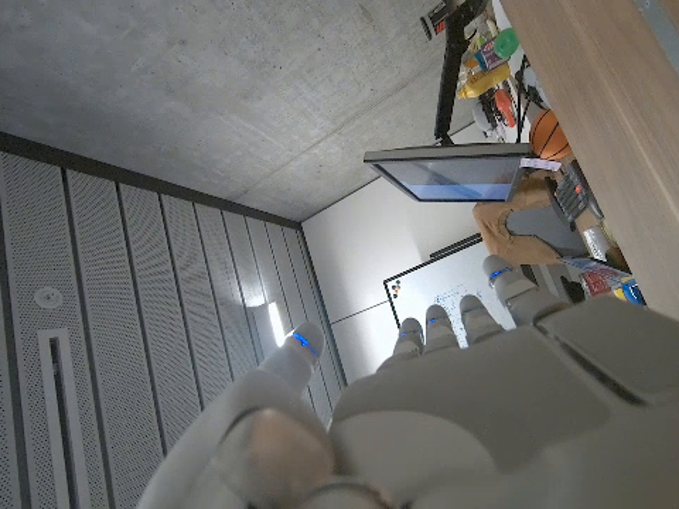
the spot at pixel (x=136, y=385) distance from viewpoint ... 129.5 cm
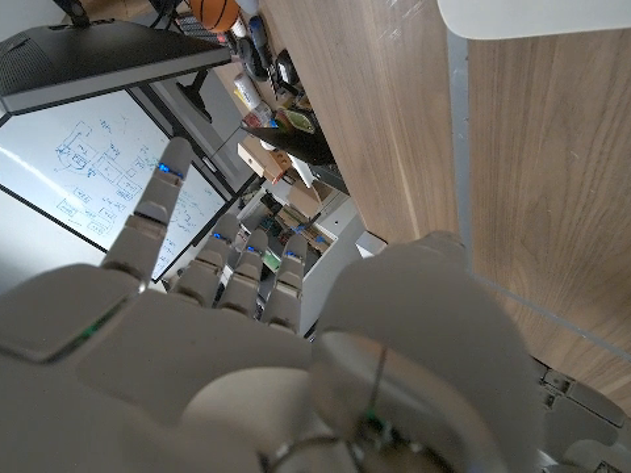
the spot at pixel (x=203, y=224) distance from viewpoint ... 210.1 cm
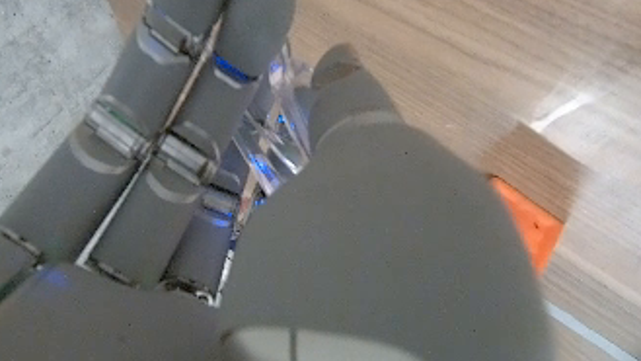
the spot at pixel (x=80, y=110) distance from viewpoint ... 54.3 cm
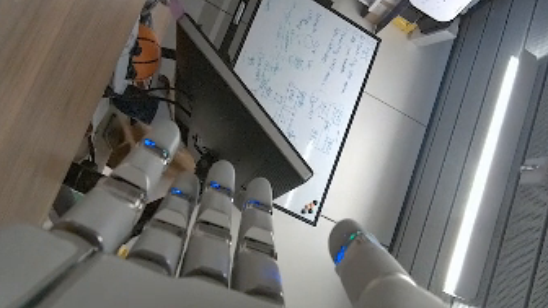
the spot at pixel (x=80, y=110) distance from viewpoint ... 42.5 cm
